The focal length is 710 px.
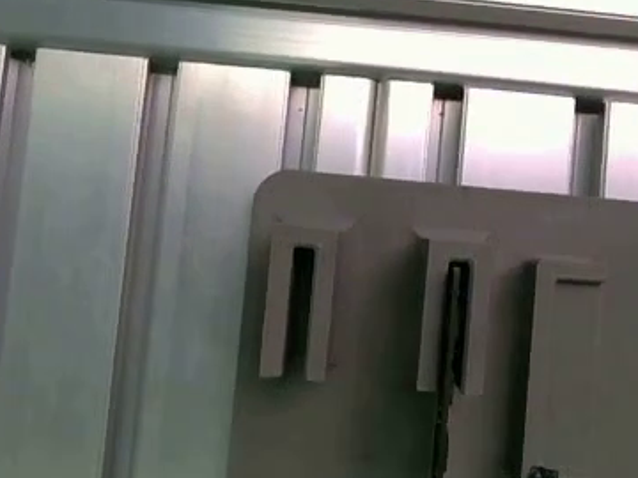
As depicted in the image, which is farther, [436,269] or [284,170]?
[284,170]

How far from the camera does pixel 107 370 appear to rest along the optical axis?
19.4 cm

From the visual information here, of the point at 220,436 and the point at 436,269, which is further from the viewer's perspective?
the point at 220,436

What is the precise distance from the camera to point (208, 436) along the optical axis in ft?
0.628

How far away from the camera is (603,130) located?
18.9 centimetres

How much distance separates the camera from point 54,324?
0.636ft

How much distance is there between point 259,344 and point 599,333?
0.089m

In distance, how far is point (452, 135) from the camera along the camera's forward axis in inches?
7.49

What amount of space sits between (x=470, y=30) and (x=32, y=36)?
11.9cm

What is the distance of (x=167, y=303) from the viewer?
0.192 m

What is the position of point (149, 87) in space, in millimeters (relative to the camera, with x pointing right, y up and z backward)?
(-46, 42, -194)

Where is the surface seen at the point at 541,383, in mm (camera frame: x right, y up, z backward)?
(55, -36, -173)

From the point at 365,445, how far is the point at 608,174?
0.321ft

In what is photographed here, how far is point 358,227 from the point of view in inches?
7.27

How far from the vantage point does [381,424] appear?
0.609 ft

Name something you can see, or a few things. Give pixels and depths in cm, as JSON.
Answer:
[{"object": "grey holder", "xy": [614, 238], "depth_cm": 18.1}, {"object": "ribbed tabletop", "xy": [39, 291], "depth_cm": 19.4}]

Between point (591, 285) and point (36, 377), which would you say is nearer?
point (591, 285)

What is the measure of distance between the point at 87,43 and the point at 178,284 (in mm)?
70
